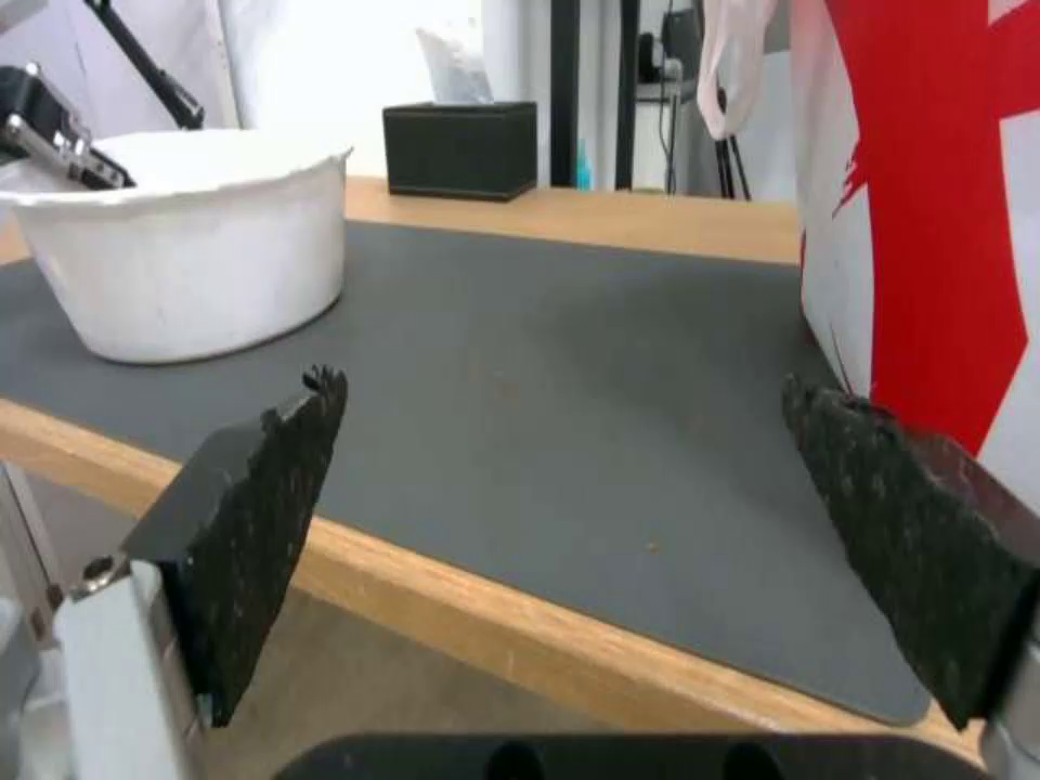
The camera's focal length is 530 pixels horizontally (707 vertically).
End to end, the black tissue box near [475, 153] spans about 22.6 centimeters.
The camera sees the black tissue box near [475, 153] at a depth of 74.0 centimeters.
